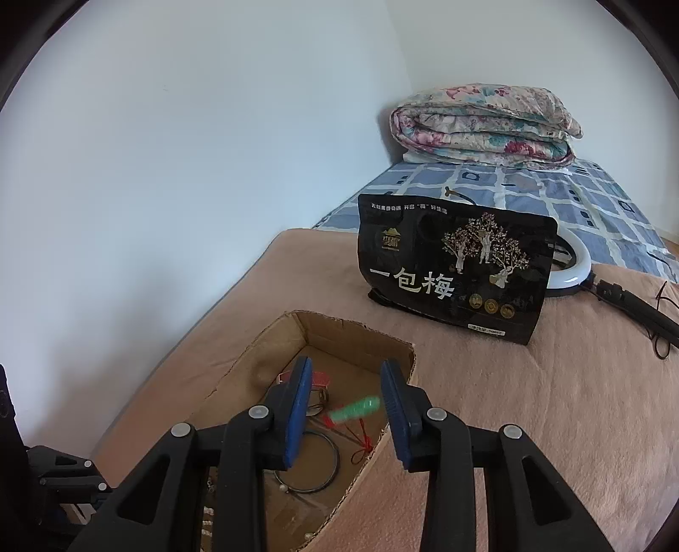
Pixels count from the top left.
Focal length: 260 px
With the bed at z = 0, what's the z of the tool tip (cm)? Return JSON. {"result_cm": 14.7}
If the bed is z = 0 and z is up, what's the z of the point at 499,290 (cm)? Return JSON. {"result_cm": 6.5}
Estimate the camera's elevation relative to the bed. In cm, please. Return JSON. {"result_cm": 25.5}
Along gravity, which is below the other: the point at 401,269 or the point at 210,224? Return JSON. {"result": "point at 401,269"}
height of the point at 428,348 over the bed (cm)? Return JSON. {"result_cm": 0.0}
